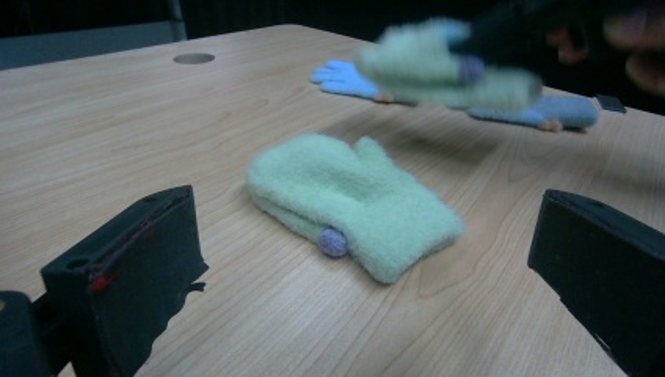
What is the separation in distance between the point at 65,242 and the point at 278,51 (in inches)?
14.90

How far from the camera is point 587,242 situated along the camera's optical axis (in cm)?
7.4

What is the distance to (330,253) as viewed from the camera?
0.168 metres

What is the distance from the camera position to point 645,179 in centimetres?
24.7

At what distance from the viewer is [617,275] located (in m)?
0.068

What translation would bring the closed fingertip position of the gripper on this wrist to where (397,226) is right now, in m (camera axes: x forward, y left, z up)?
(0.053, -0.022, -0.011)

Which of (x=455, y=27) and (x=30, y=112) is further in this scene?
(x=30, y=112)

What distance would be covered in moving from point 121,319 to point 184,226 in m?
0.025

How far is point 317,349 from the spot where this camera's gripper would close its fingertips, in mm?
60

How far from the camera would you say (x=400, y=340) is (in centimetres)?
13.8

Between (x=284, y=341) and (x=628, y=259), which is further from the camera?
(x=284, y=341)

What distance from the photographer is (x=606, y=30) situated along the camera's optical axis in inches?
6.61

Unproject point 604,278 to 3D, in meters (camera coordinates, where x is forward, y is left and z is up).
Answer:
(0.071, -0.057, -0.019)

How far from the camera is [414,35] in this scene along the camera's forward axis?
0.767ft

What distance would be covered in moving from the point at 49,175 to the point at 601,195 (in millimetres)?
362

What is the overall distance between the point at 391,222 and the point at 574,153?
204 millimetres

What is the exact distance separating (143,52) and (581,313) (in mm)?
512

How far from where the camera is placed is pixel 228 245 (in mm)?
174

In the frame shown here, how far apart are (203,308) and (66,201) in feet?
0.390

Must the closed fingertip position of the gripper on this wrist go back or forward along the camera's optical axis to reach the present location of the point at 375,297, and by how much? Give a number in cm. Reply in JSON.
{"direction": "forward", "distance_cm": 4.0}

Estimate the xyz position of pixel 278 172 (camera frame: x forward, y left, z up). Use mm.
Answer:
(191, 30, 9)

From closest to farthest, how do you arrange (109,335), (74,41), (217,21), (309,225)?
(109,335)
(309,225)
(217,21)
(74,41)

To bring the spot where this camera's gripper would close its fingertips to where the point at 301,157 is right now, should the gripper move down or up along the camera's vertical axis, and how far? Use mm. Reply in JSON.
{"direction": "up", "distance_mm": 25}

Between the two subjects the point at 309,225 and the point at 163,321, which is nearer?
the point at 163,321

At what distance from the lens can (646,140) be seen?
0.299 m

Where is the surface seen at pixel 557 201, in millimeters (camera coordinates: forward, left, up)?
(82, -55, -3)

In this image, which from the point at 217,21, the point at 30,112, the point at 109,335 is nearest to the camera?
the point at 109,335
